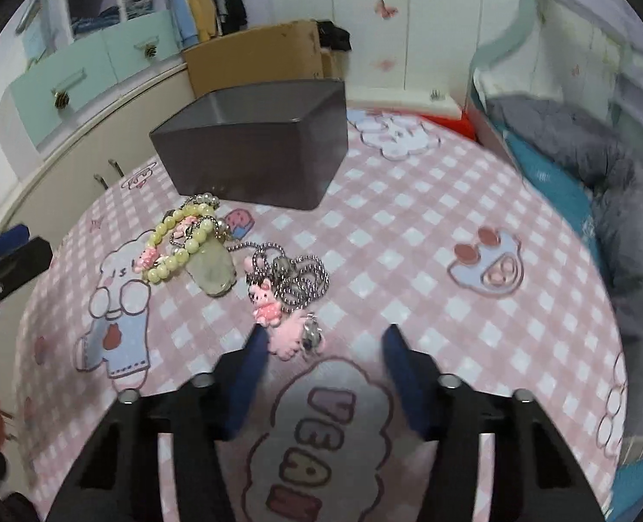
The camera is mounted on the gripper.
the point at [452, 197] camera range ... 18cm
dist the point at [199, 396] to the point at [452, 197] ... 20cm
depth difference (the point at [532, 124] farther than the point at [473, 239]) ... 59cm
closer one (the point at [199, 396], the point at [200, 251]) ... the point at [199, 396]
